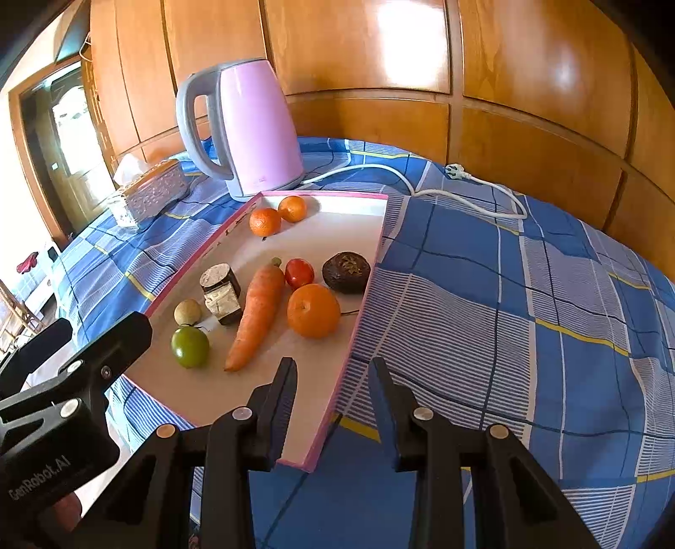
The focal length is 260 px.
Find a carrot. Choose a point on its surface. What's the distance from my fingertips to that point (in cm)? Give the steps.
Where the fingertips would meet: at (334, 366), depth ≈ 12.9 cm
Carrot: at (265, 288), depth ≈ 20.7 cm
Forward = object depth − fingertip depth = 20.7 − 12.9 = 7.8 cm
Right of the fingertips ≈ -5.5 cm
Down from the fingertips ≈ -4.2 cm
Distance = √(forward² + right² + down²) = √(7.8² + (-5.5)² + (-4.2)²) = 10.4 cm
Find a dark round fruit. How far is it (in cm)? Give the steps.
Position in the image: (345, 273)
Edge pixels: (323, 264), (368, 279)
Apparent size = √((368 − 323)² + (279 − 264)²) = 47 px
True size ≈ 4.2 cm
Distance = focal length × true size / apparent size = 260 × 4.2 / 47 = 23.2 cm
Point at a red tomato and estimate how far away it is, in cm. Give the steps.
Position in the image: (298, 275)
Edge pixels: (285, 278), (311, 266)
Apparent size = √((311 − 285)² + (278 − 266)²) = 29 px
True size ≈ 2.5 cm
Distance = focal length × true size / apparent size = 260 × 2.5 / 29 = 22.4 cm
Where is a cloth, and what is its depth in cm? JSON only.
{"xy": [535, 324], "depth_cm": 19.3}
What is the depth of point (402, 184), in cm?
39.4
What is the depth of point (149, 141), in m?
0.70
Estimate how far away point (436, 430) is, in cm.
6.6
